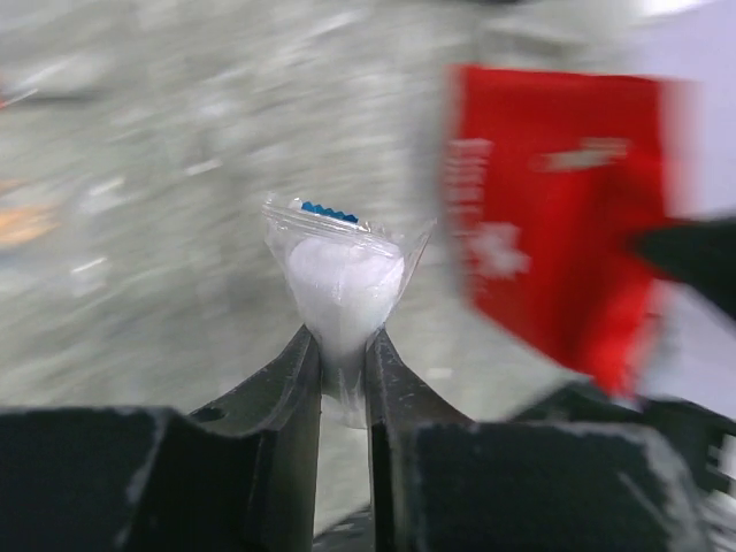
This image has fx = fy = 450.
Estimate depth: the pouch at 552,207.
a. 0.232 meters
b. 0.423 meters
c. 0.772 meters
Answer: a
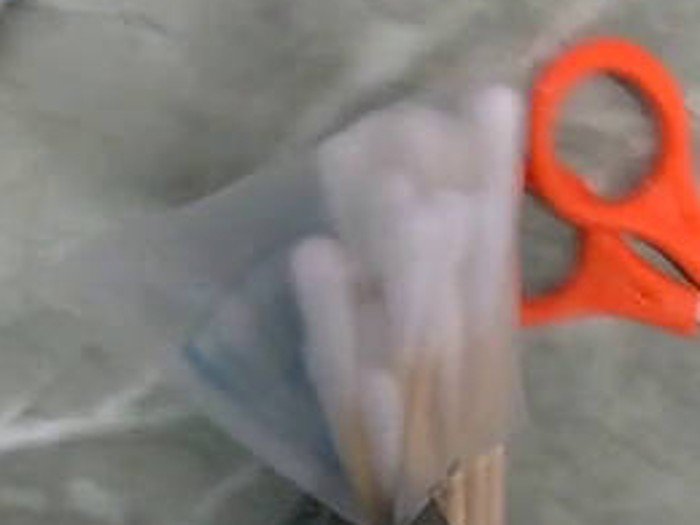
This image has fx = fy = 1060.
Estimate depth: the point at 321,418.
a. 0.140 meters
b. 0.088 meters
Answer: a
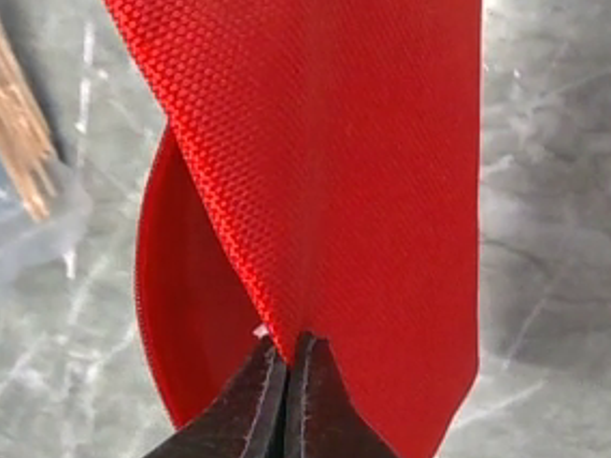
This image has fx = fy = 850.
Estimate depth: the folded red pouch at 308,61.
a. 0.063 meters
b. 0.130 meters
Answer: b
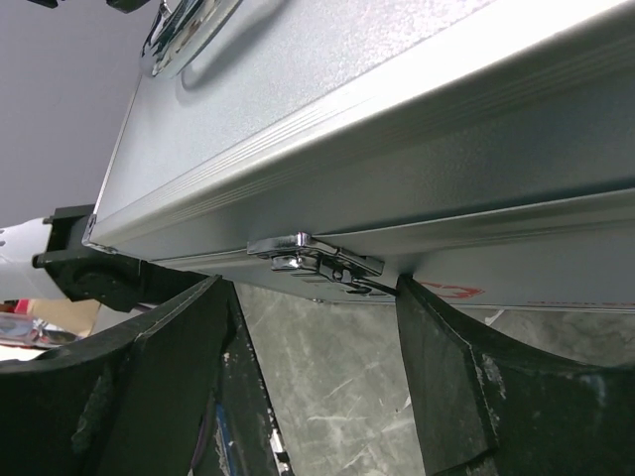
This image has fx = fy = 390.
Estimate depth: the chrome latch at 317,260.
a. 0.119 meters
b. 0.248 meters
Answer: a
